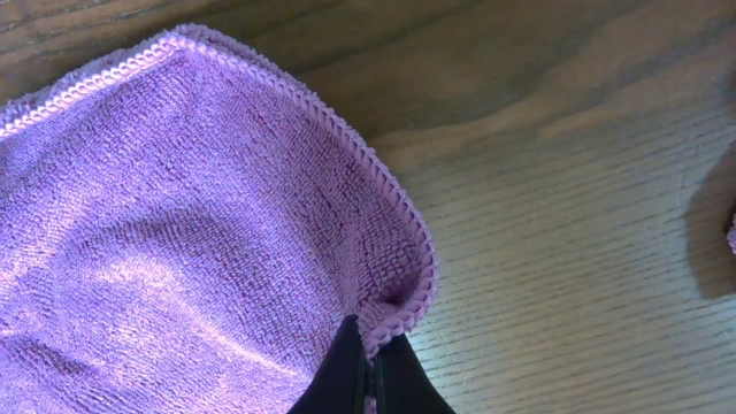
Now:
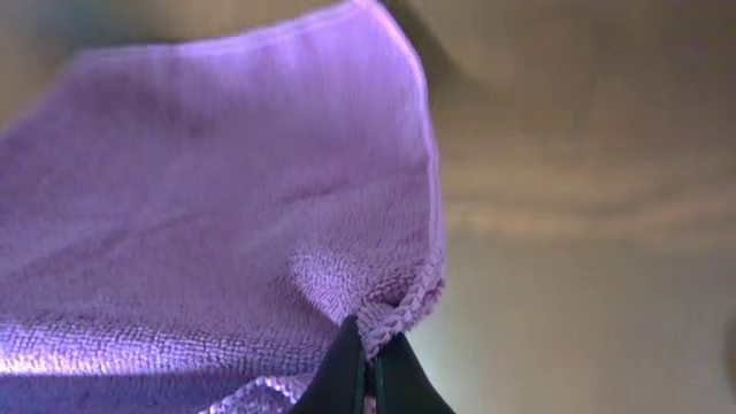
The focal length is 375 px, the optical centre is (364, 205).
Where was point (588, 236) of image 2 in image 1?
[473, 157]
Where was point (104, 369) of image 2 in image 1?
out of view
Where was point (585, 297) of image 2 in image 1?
[494, 248]
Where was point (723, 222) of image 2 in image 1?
[659, 74]
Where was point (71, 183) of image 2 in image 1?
out of view
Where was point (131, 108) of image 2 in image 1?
out of view
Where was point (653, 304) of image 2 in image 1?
[588, 227]
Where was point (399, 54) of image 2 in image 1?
out of view
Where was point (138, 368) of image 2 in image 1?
out of view
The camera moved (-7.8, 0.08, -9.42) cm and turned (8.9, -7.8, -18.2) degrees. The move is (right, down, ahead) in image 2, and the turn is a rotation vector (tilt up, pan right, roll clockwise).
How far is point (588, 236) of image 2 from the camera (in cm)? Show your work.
Match in image 1: (473, 157)
Lens distortion: small
Without the rotation = (473, 157) rotated by (-8.9, 7.8, 18.2) degrees = (531, 260)
Parallax in x = 531 − 588 = -57 px
Pixels from centre = 531 − 364 = 167 px
Depth = (focal length × move right − pixels from centre × move ahead) ÷ parallax = (375 × (-7.8) − 167 × (-9.42)) ÷ (-57) = (-2925 − (-1573.14)) ÷ (-57) = -1351.86 ÷ (-57) = 23.7 cm
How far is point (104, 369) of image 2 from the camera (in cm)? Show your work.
Match in image 1: out of view, so can't triangulate
Estimated depth ≈ 15.1 cm
